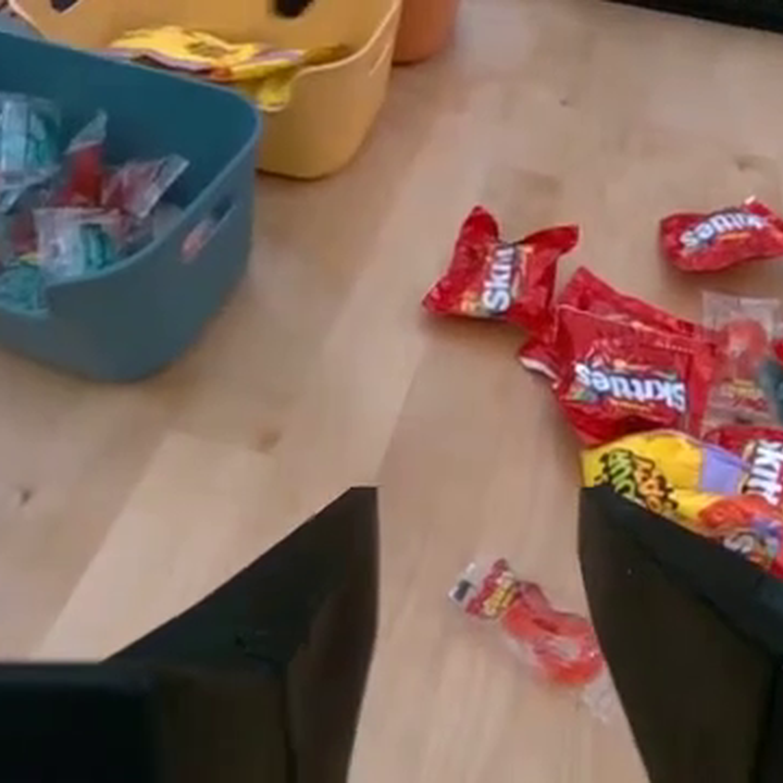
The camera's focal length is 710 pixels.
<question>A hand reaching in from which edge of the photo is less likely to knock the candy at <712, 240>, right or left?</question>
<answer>left</answer>
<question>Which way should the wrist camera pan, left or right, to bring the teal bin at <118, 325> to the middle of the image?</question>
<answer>left</answer>
